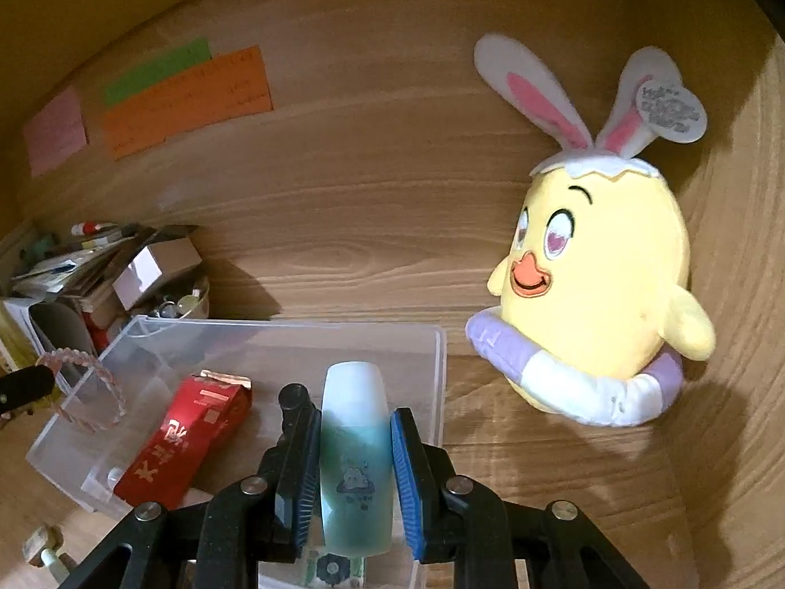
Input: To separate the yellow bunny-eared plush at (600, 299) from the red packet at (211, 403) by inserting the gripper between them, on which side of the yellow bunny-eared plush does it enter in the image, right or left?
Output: Left.
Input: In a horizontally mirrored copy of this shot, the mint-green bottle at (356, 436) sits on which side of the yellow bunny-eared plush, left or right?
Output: Right.
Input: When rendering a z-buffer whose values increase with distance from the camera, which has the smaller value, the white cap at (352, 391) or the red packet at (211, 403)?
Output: The white cap.
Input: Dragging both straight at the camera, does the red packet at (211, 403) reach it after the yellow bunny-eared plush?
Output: Yes.
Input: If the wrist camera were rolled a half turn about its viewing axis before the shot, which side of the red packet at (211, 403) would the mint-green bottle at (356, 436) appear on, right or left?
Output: Left.
